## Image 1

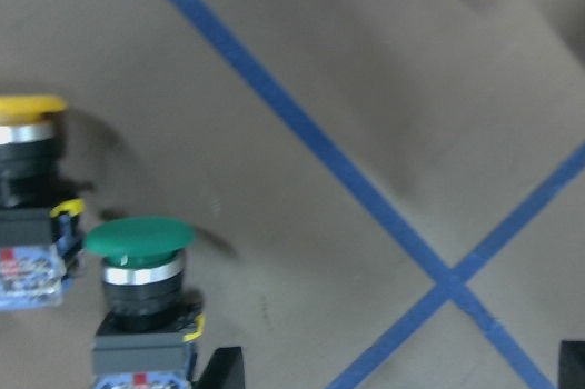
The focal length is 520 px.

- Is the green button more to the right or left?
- Left
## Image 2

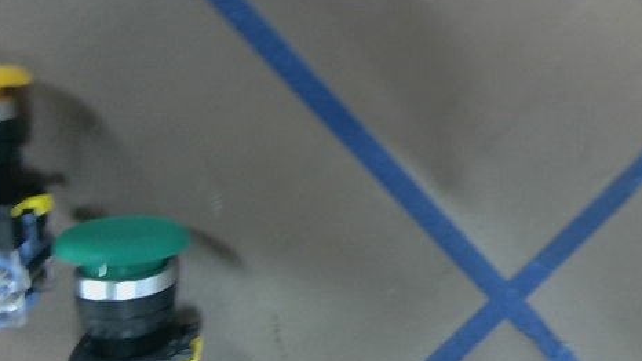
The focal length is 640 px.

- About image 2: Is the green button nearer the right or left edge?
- Left
